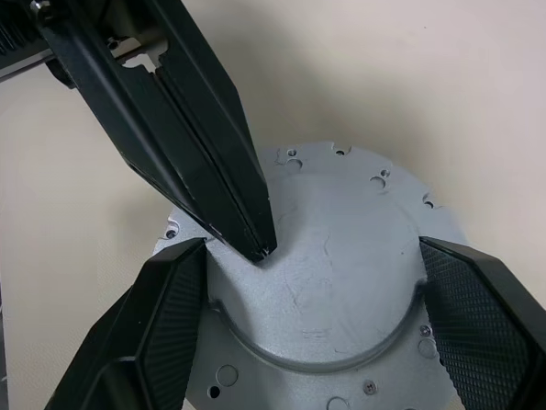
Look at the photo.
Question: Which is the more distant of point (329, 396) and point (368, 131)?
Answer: point (368, 131)

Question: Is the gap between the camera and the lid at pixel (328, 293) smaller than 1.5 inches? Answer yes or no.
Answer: no

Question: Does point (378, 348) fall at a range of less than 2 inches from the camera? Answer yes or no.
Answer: no

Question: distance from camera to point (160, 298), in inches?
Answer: 2.6 inches

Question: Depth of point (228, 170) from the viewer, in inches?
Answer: 3.4 inches

